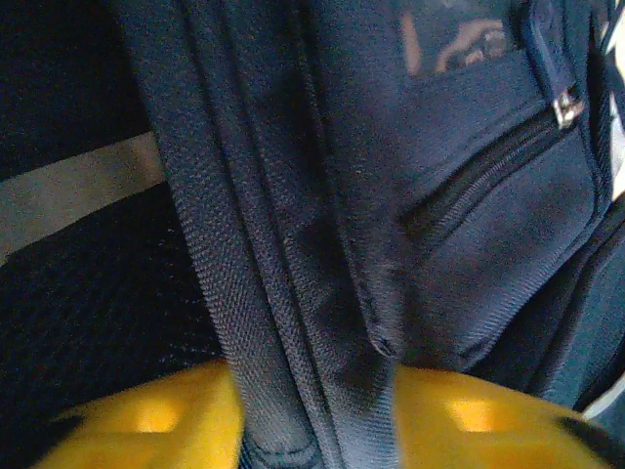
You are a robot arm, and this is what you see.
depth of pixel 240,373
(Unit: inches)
approx. 3.1in
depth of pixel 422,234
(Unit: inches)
approx. 3.4in
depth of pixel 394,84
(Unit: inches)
approx. 3.2in
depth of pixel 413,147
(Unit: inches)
approx. 3.4in
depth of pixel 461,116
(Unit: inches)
approx. 3.9in
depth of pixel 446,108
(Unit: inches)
approx. 3.7in
